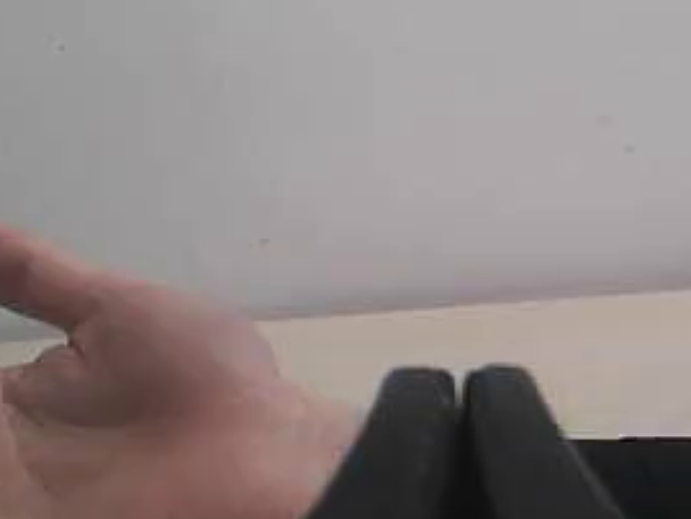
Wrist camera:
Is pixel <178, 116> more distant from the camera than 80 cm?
Nope.
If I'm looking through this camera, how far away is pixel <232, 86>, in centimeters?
63.9 cm.
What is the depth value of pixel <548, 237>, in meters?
It's about 0.673 m away.
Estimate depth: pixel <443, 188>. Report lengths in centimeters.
Close to 66.2 cm.
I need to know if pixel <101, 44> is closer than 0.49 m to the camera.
Nope.
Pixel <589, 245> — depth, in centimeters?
Close to 67.3 cm.
